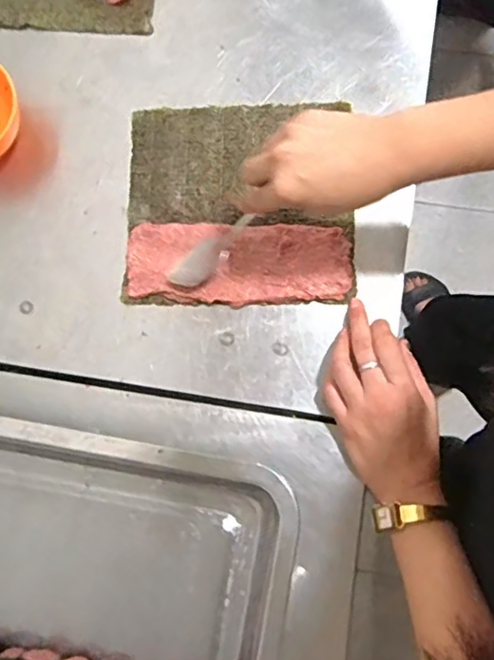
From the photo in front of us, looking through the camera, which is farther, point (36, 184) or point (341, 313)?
point (36, 184)

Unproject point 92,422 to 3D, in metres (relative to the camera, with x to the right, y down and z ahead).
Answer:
(-0.126, 0.074, 0.505)

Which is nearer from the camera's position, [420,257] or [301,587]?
[301,587]

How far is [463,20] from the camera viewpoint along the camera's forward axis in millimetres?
1376

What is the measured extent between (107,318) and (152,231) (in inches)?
3.28

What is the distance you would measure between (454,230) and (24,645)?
1.096m

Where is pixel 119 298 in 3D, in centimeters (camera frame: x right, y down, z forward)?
(-10.8, -2.9, 51.4)

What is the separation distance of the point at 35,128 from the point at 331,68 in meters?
0.282

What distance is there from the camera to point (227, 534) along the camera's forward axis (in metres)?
0.482

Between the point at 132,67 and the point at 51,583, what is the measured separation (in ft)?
1.485

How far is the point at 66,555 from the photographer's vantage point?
1.626 ft

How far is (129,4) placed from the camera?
554 millimetres

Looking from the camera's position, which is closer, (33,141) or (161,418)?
(161,418)

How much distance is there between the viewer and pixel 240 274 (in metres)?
0.497

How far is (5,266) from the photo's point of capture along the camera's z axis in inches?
21.14

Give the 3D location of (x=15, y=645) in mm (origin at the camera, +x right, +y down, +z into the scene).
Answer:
(-176, 238, 487)

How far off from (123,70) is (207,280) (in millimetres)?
228

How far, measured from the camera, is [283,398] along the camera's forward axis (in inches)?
19.18

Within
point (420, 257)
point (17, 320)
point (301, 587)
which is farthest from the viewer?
point (420, 257)

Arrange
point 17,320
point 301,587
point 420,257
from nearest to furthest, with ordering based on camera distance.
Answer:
point 301,587 → point 17,320 → point 420,257

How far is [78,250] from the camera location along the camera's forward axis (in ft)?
1.739

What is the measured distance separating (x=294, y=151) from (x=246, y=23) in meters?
0.241

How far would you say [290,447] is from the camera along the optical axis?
490 mm
